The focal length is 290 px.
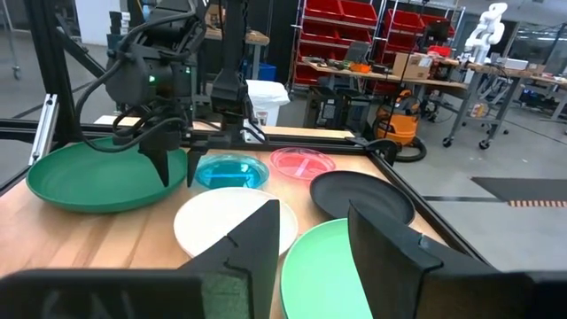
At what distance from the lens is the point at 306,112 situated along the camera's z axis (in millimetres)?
3445

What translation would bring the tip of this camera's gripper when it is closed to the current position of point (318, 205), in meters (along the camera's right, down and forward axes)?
(0.048, 0.058, 0.387)

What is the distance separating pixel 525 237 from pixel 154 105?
255.7 cm

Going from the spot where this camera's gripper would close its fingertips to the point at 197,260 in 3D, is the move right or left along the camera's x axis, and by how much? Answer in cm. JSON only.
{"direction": "left", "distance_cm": 3.0}

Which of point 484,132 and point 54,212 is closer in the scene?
point 54,212

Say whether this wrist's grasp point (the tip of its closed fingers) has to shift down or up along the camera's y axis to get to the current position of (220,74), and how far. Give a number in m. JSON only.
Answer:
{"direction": "up", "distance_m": 0.208}

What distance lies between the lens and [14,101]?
113.22 inches

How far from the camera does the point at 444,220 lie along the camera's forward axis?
1.685 ft

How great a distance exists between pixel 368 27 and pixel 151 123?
4.00 metres

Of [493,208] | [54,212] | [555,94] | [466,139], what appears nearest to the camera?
[54,212]

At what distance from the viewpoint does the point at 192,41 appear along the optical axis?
0.41 metres

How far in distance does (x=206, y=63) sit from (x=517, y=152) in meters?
3.96

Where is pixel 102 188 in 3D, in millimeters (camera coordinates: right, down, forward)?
(-319, 48, 495)

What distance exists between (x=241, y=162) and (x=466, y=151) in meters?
3.67

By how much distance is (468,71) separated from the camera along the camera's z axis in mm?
3495

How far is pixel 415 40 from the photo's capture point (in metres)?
3.84

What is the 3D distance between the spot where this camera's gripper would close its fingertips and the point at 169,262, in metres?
0.32

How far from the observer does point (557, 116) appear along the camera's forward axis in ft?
15.41

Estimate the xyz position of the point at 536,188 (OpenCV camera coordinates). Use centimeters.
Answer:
(242.6, 26.2, 272.2)

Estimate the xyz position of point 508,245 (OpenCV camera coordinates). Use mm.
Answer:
(1511, 572, 1903)

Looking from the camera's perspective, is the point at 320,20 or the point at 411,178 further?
the point at 320,20

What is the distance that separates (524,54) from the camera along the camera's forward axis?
428.3cm

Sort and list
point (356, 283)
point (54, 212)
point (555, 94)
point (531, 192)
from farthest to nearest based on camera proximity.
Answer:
point (555, 94) → point (531, 192) → point (54, 212) → point (356, 283)

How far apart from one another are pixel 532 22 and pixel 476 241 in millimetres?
4213

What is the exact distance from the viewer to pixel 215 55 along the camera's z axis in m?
2.80

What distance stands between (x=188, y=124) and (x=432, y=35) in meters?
4.27

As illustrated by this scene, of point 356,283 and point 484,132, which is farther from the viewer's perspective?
point 484,132
